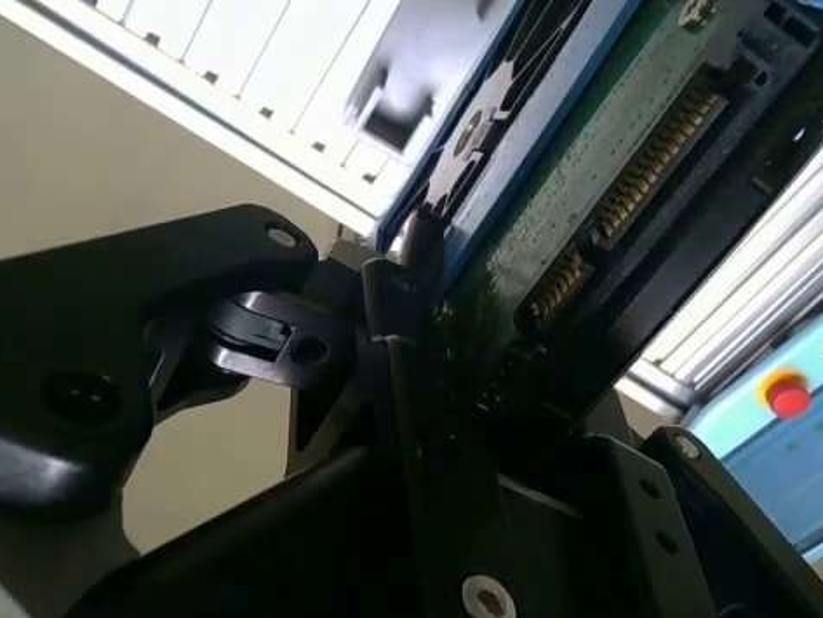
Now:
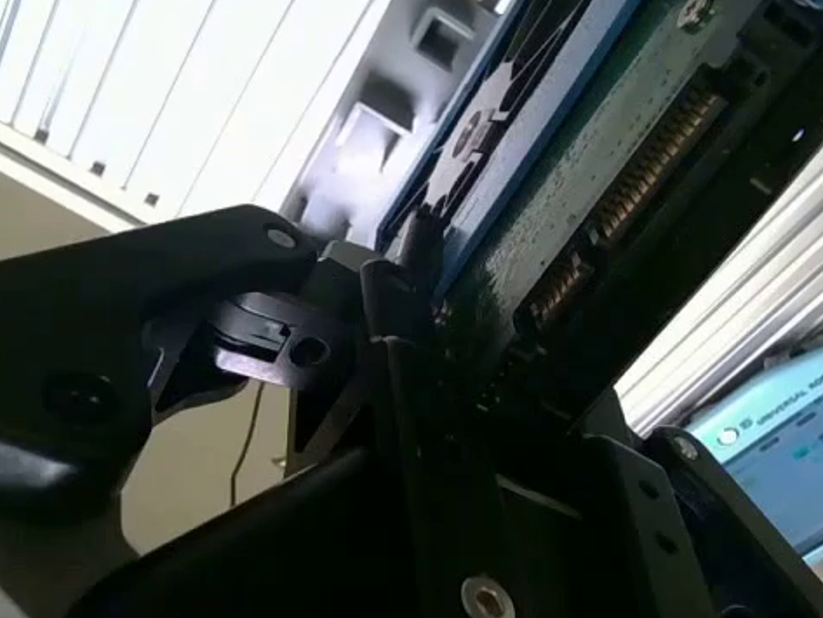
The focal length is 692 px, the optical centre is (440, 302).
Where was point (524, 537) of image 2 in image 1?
on the gripper
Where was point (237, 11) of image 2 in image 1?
out of view
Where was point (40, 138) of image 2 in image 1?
[90, 1]
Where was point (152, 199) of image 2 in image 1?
[211, 77]
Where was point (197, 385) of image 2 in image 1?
on the gripper
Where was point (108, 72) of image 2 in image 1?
out of view
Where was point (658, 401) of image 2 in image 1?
[753, 316]
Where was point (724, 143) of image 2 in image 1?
moved
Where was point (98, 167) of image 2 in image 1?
[152, 38]
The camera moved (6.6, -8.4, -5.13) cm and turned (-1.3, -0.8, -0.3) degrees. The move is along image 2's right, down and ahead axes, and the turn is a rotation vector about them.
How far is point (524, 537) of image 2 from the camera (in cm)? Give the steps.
Match in image 1: it moves with the camera, so can't triangulate
Estimated depth ~ 9.1 cm
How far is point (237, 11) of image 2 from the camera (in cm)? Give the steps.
Match in image 1: out of view, so can't triangulate
Estimated depth ~ 42.3 cm
